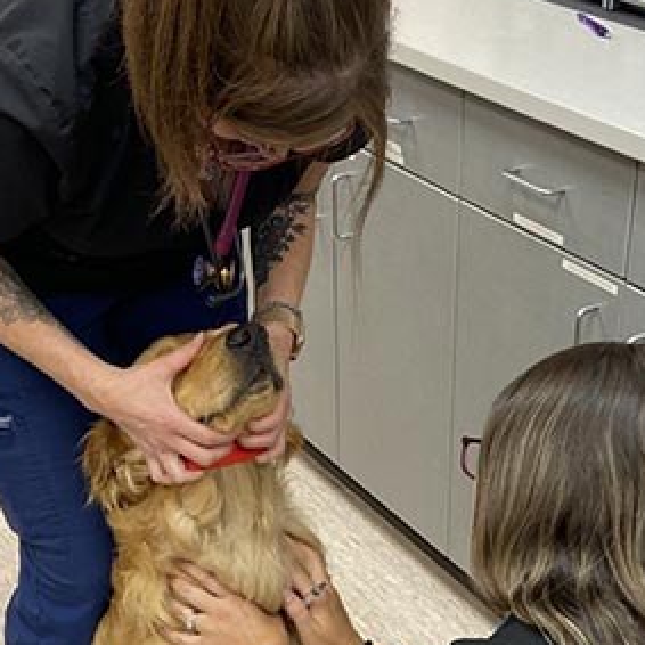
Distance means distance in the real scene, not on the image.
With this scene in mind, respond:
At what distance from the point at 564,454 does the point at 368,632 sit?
4.44ft

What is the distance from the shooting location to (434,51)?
1976 millimetres

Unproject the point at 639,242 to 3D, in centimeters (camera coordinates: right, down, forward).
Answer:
(41, -10, 171)

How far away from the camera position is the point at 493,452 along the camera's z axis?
1.00 metres

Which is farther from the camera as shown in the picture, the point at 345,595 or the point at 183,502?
the point at 345,595

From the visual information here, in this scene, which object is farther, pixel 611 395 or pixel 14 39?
pixel 14 39

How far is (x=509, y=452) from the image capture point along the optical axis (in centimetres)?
98

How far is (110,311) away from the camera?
1552mm

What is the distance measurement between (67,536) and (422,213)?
0.87 m

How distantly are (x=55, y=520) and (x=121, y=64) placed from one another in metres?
0.57

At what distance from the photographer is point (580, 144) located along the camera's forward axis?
5.79ft

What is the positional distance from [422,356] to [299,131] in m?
1.19

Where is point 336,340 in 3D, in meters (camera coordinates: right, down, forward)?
(0.03, 0.04, 2.49)

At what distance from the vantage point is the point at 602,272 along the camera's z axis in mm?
1793

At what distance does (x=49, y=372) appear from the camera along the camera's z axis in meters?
1.38

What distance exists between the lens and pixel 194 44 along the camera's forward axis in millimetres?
1019

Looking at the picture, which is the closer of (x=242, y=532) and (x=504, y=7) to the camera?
(x=242, y=532)

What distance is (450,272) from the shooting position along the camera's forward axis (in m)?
2.11

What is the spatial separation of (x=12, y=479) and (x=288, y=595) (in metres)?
0.35

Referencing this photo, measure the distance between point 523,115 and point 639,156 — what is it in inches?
9.7

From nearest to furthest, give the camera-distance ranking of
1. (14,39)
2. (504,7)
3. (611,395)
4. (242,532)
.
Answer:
(611,395) < (14,39) < (242,532) < (504,7)

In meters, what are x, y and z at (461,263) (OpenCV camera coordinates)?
(0.22, -0.09, 2.07)

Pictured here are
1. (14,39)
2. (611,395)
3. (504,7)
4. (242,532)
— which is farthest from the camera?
(504,7)
